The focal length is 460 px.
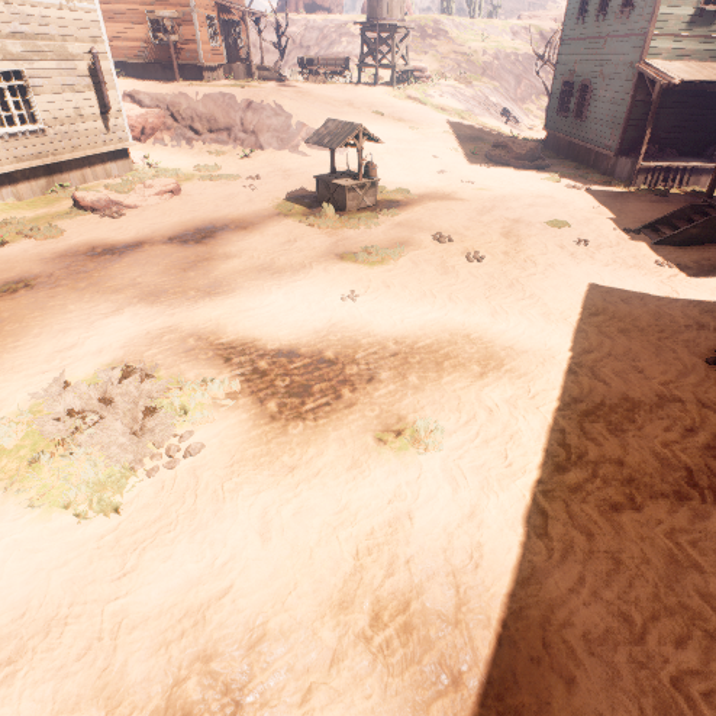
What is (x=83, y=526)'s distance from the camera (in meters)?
4.78

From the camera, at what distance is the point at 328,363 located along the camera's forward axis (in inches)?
276

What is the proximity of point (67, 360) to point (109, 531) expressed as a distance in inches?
137

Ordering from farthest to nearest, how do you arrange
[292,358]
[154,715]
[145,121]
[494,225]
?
[145,121] > [494,225] > [292,358] > [154,715]

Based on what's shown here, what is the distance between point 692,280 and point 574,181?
10024 millimetres

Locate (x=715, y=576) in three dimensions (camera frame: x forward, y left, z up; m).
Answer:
(4.00, -3.25, -1.97)

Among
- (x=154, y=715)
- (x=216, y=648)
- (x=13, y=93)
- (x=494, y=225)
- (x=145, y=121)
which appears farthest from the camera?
(x=145, y=121)

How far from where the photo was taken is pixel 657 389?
20.7 ft

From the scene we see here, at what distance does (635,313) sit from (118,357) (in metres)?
8.80

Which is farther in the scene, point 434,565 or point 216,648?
point 434,565

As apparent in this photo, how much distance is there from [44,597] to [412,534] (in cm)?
319

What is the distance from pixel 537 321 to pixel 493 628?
5522 millimetres

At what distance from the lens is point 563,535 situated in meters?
4.41

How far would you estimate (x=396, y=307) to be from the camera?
8.47 meters

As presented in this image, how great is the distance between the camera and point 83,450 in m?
5.46

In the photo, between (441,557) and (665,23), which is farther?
(665,23)

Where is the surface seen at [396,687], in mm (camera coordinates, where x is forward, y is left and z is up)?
(3469, -299, -2416)

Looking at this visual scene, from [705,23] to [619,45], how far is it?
2.84m

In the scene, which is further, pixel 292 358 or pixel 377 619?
pixel 292 358

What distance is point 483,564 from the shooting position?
4210 mm

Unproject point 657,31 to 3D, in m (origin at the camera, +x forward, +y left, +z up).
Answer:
(15.32, -10.69, 11.67)

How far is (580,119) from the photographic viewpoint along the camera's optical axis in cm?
2024

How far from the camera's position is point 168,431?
5.42 m
